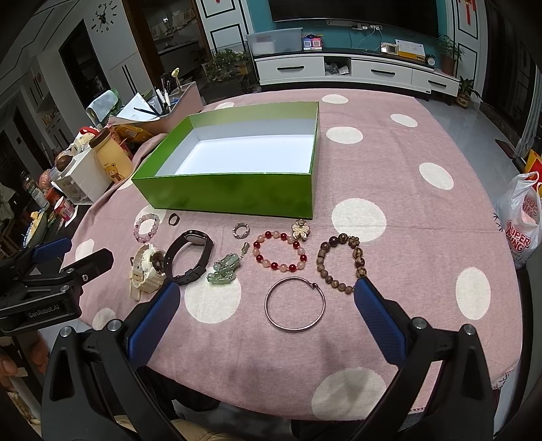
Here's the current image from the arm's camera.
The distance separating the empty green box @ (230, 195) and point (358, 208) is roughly 16 centimeters.
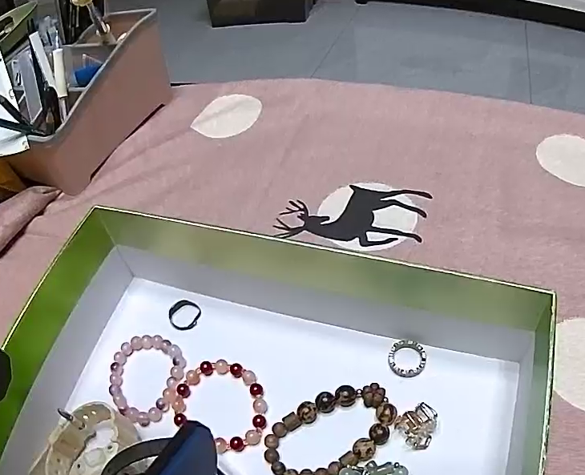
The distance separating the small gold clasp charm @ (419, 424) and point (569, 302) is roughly 13 centimeters.
